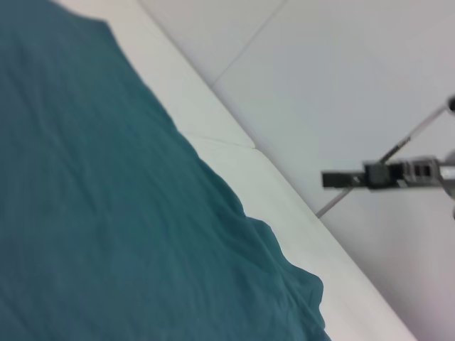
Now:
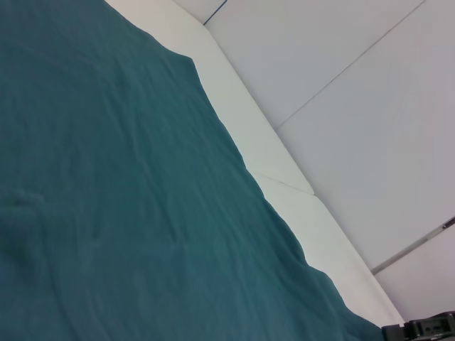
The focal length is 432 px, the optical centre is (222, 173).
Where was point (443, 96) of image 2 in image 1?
[367, 34]
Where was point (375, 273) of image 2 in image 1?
[319, 217]
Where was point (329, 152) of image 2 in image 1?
[265, 103]
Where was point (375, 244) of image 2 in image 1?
[317, 188]
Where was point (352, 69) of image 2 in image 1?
[278, 16]
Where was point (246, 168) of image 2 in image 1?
[177, 130]
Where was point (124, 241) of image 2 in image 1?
[33, 222]
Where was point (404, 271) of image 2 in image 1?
[346, 210]
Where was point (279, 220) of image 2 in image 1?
[215, 178]
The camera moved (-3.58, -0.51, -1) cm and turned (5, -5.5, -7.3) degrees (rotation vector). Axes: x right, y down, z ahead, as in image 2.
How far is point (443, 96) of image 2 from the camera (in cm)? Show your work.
Same point in image 1: (367, 34)
Lens distortion: small
Corrected for the turn = (367, 34) rotated by (-5, 5.5, 7.3) degrees = (426, 92)
Disparity in x = 426 - 443 = -17 px
Pixels from centre = 426 - 222 = 204 px
Depth = (focal length * move right - pixels from centre * move ahead) / disparity = (432 * (-3.58) - 204 * (-1)) / (-17) = (-1546.56 - (-204)) / (-17) = -1342.56 / (-17) = 79.0 cm
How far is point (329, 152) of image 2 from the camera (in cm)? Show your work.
Same point in image 1: (265, 103)
Lens distortion: small
Corrected for the turn = (265, 103) rotated by (-5, 5.5, 7.3) degrees = (313, 149)
Disparity in x = 313 - 329 = -16 px
Pixels from centre = 313 - 222 = 91 px
Depth = (focal length * move right - pixels from centre * move ahead) / disparity = (432 * (-3.58) - 91 * (-1)) / (-16) = (-1546.56 - (-91)) / (-16) = -1455.56 / (-16) = 91.0 cm
